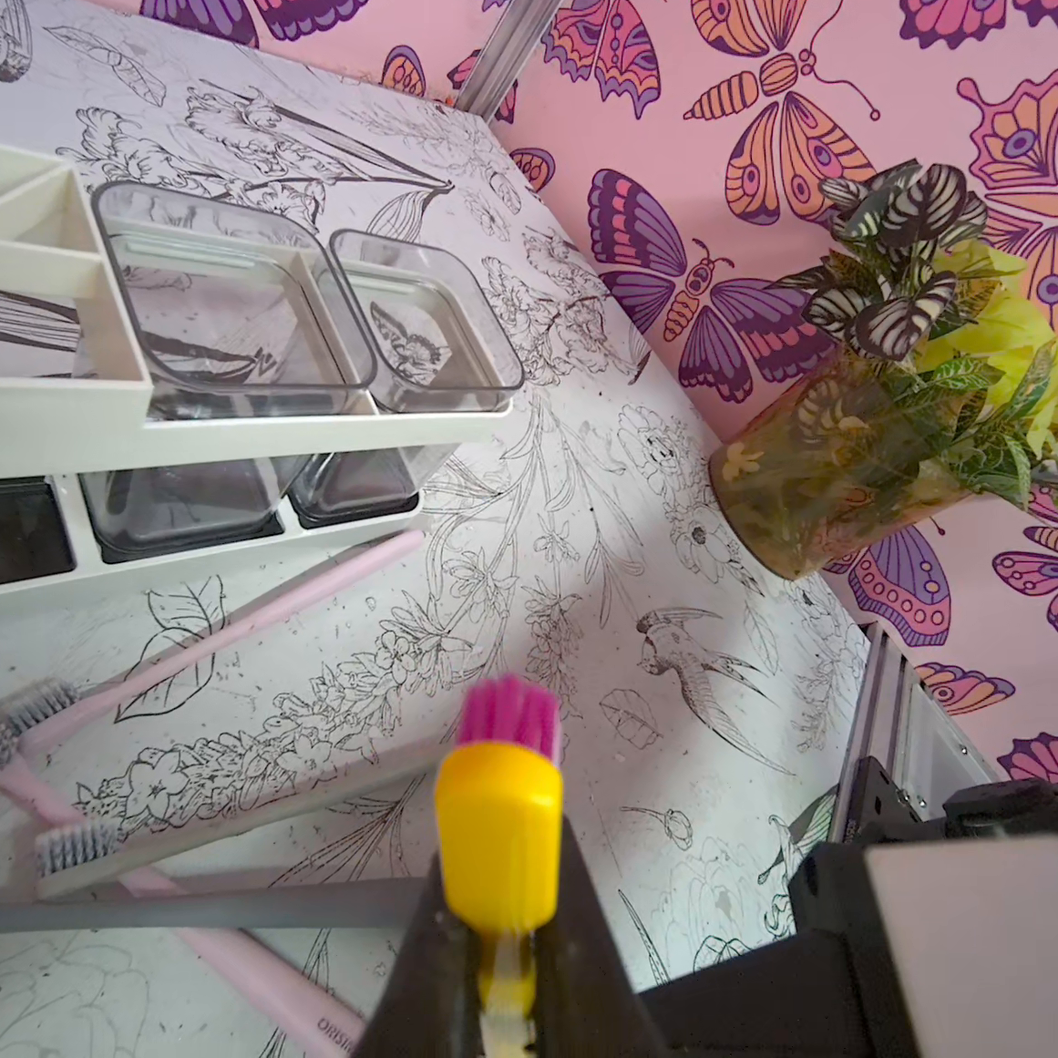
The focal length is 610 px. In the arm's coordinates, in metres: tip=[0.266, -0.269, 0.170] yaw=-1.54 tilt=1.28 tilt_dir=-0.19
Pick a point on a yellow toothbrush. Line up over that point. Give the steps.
Yellow toothbrush: pixel (498, 831)
Spot straight below the gripper: (224, 972)
Offset right in the image ≈ -0.020 m (as if seen from straight overhead; perspective puts the point's pixel right of the landing spot)
Offset up in the image ≈ -0.006 m (as if seen from straight overhead; perspective puts the point's pixel above the landing spot)
Image right, in the arm's axes = (cos(yaw), sin(yaw)) = (cos(-1.54), sin(-1.54)) = (0.031, -1.000)
Image up, in the arm's axes = (-sin(yaw), cos(yaw)) = (1.000, 0.031)
Move = offset right × image right + offset up × image up = -0.020 × (0.031, -1.000) + (-0.006) × (1.000, 0.031) = (-0.007, 0.020) m
New position = tip + move = (0.266, -0.269) + (-0.007, 0.020) = (0.259, -0.249) m
Length of the move = √((-0.007)² + 0.020²) = 0.021 m
Already lined up (within 0.02 m)? 0.021 ≥ 0.02, so no
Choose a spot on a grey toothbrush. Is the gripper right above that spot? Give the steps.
Grey toothbrush: pixel (119, 910)
Spot straight below the gripper: (224, 972)
Offset right in the image ≈ -0.034 m
Offset up in the image ≈ 0.012 m
Image right, in the arm's axes = (cos(yaw), sin(yaw)) = (cos(-1.54), sin(-1.54)) = (0.031, -1.000)
Image up, in the arm's axes = (-sin(yaw), cos(yaw)) = (1.000, 0.031)
Move = offset right × image right + offset up × image up = -0.034 × (0.031, -1.000) + 0.012 × (1.000, 0.031) = (0.011, 0.034) m
New position = tip + move = (0.266, -0.269) + (0.011, 0.034) = (0.277, -0.235) m
Length of the move = √(0.011² + 0.034²) = 0.036 m
Lined up (within 0.02 m)? 0.036 ≥ 0.02, so no
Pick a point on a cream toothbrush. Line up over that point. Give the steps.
Cream toothbrush: pixel (237, 835)
Spot straight below the gripper: (224, 972)
Offset right in the image ≈ -0.007 m (as if seen from straight overhead; perspective puts the point's pixel right of the landing spot)
Offset up in the image ≈ 0.035 m
Image right, in the arm's axes = (cos(yaw), sin(yaw)) = (cos(-1.54), sin(-1.54)) = (0.031, -1.000)
Image up, in the arm's axes = (-sin(yaw), cos(yaw)) = (1.000, 0.031)
Move = offset right × image right + offset up × image up = -0.007 × (0.031, -1.000) + 0.035 × (1.000, 0.031) = (0.035, 0.008) m
New position = tip + move = (0.266, -0.269) + (0.035, 0.008) = (0.301, -0.261) m
Length of the move = √(0.035² + 0.008²) = 0.036 m
Already lined up (within 0.02 m)? 0.036 ≥ 0.02, so no
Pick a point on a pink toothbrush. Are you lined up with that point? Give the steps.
Pink toothbrush: pixel (251, 617)
Spot straight below the gripper: (224, 972)
Offset right in the image ≈ -0.023 m (as if seen from straight overhead; perspective puts the point's pixel right of the landing spot)
Offset up in the image ≈ 0.108 m
Image right, in the arm's axes = (cos(yaw), sin(yaw)) = (cos(-1.54), sin(-1.54)) = (0.031, -1.000)
Image up, in the arm's axes = (-sin(yaw), cos(yaw)) = (1.000, 0.031)
Move = offset right × image right + offset up × image up = -0.023 × (0.031, -1.000) + 0.108 × (1.000, 0.031) = (0.107, 0.026) m
New position = tip + move = (0.266, -0.269) + (0.107, 0.026) = (0.373, -0.243) m
Length of the move = √(0.107² + 0.026²) = 0.110 m
Lined up (within 0.02 m)? 0.110 ≥ 0.02, so no
